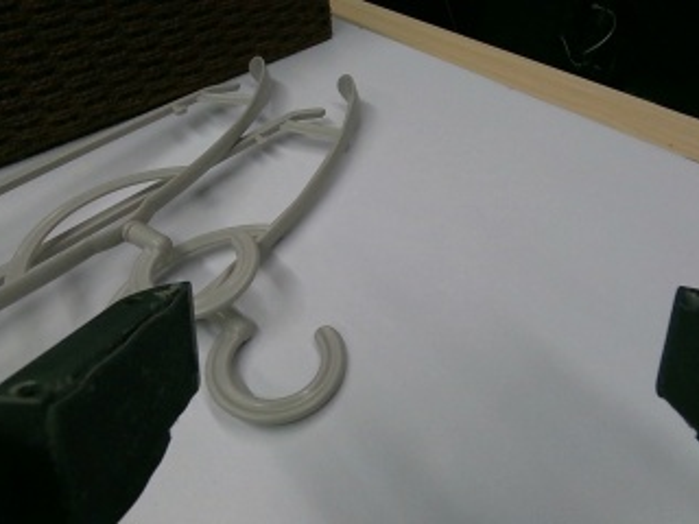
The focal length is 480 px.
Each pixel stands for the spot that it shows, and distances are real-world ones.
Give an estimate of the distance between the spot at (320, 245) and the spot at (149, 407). 212 mm.
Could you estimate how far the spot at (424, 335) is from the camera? 233 mm.
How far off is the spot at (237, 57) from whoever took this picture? 438 mm.
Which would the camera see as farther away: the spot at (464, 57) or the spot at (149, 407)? The spot at (464, 57).
